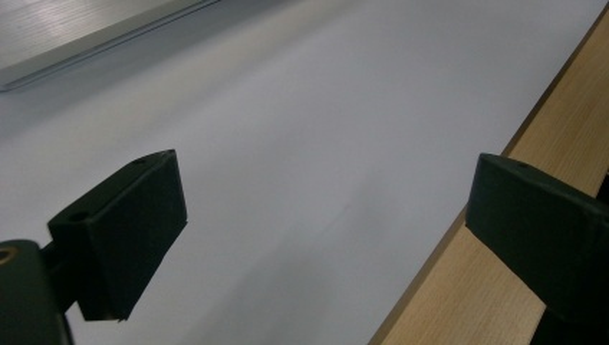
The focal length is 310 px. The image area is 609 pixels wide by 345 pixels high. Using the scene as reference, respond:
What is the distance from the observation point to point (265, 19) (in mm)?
257

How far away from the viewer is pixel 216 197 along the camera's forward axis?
161mm

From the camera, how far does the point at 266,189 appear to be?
6.52 inches

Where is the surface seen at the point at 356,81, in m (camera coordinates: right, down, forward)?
(0.037, -0.064, 0.218)

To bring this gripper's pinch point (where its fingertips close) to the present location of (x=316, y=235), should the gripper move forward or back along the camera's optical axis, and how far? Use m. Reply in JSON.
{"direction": "forward", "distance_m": 0.040}

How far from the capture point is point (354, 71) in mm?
225

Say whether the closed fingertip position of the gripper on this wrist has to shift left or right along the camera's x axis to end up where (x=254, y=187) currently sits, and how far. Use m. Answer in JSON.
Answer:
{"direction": "left", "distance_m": 0.036}

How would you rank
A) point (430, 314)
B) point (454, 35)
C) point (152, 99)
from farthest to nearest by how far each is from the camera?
point (454, 35)
point (152, 99)
point (430, 314)

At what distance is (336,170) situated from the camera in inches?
6.87

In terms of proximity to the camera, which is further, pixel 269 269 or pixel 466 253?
pixel 466 253

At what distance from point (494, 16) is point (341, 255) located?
0.878 ft

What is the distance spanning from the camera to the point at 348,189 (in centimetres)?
16.8

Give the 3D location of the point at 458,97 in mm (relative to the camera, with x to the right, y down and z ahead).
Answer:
(106, -52, 214)

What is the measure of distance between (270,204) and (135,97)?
120 millimetres

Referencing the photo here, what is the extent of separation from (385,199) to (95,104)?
187 millimetres

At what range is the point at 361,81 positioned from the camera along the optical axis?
218mm

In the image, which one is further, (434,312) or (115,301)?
(434,312)

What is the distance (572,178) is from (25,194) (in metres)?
0.317

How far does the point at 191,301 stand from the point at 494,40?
0.288m

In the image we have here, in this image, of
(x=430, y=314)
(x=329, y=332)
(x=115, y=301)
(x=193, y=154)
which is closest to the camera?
(x=115, y=301)

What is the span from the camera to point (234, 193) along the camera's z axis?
0.535 ft

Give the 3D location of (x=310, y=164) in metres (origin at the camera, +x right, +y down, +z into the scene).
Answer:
(0.004, -0.005, 0.176)

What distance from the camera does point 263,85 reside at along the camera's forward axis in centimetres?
21.2

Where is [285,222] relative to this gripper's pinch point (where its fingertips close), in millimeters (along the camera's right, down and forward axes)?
(-20, 23, 44)

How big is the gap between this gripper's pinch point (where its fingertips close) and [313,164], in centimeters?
6.5

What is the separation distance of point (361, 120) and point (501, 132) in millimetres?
90

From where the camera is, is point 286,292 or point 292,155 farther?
point 292,155
